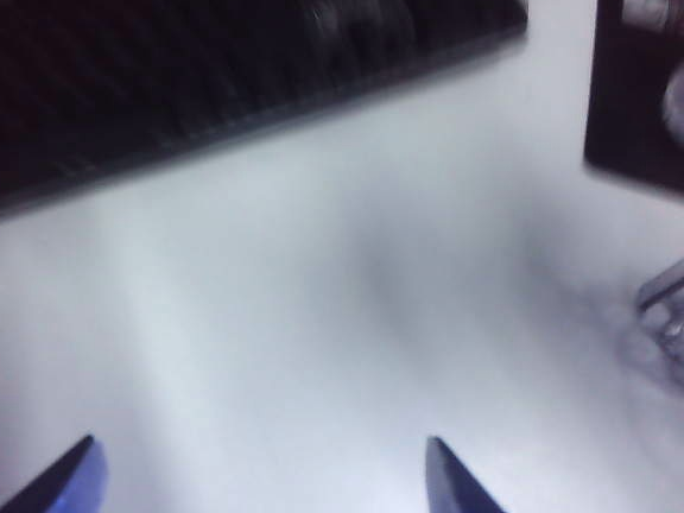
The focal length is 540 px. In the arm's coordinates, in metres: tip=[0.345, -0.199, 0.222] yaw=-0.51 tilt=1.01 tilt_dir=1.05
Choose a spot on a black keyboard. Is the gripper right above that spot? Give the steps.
Black keyboard: pixel (154, 52)
Spot straight below the gripper: (280, 498)
Offset right in the image ≈ -0.081 m
Offset up in the image ≈ 0.221 m
Image right, in the arm's axes = (cos(yaw), sin(yaw)) = (cos(-0.51), sin(-0.51)) = (0.873, -0.488)
Image up, in the arm's axes = (-sin(yaw), cos(yaw)) = (0.488, 0.873)
Move = offset right × image right + offset up × image up = -0.081 × (0.873, -0.488) + 0.221 × (0.488, 0.873) = (0.037, 0.232) m
New position = tip + move = (0.345, -0.199) + (0.037, 0.232) = (0.382, 0.033) m
Distance to move = √(0.037² + 0.232²) = 0.235 m
Lined up (within 0.02 m)? 0.235 ≥ 0.02, so no
